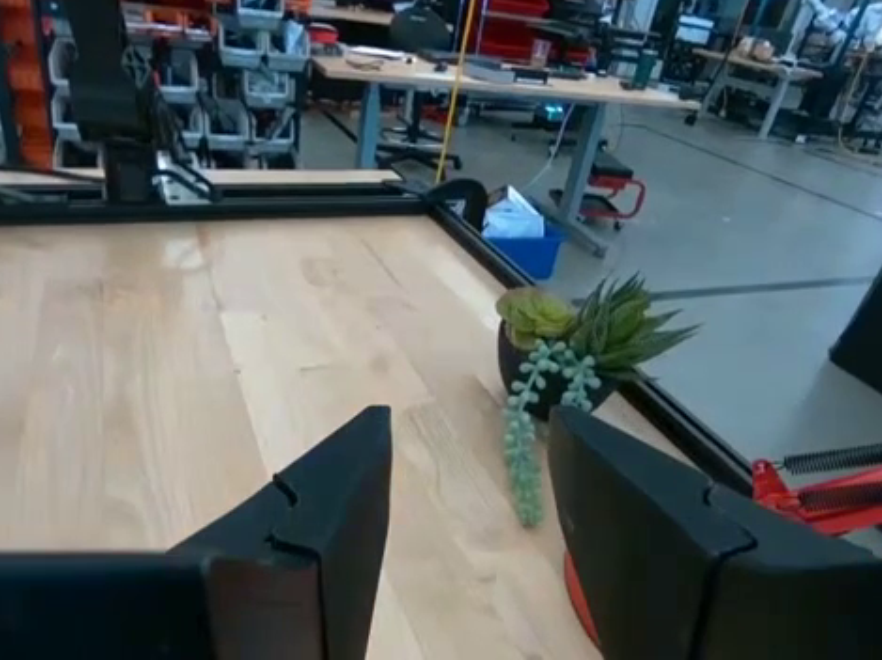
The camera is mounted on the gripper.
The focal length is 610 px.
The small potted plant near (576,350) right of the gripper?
Yes
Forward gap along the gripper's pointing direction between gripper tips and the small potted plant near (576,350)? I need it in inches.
11.6in
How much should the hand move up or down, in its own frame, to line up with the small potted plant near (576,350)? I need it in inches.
4.3in down
